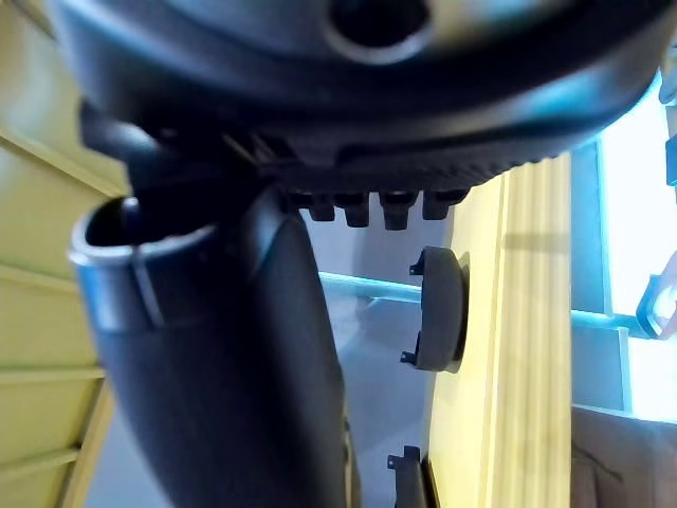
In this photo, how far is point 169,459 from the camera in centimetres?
6.3

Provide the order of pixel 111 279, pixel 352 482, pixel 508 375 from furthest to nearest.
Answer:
pixel 508 375
pixel 352 482
pixel 111 279

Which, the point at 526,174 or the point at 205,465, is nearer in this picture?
the point at 205,465

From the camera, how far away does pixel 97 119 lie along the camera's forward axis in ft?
0.201

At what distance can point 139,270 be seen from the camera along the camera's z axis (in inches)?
1.95

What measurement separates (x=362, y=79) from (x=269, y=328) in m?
0.042

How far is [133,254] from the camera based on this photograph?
5.0 centimetres

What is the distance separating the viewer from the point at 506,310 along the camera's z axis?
0.601 ft

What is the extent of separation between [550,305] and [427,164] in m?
0.155

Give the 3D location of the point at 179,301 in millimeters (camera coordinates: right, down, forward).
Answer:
(-22, 5, 43)

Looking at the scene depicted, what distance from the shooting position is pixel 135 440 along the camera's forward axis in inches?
2.64

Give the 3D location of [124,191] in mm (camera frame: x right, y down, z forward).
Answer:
(-361, -116, 525)

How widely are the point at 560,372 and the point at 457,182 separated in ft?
0.494

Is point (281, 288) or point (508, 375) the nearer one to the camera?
point (281, 288)

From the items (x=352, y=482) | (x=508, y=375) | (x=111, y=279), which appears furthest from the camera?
(x=508, y=375)

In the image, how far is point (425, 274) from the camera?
28.2 centimetres

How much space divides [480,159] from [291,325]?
51 mm

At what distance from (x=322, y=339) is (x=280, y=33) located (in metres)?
0.060

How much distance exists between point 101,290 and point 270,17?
0.166 feet

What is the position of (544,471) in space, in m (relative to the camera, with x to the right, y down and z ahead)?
(0.101, 0.106, 0.164)

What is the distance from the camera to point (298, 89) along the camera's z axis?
0.049 metres

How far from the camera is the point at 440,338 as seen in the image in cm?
27.3

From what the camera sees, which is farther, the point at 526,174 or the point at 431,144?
the point at 526,174
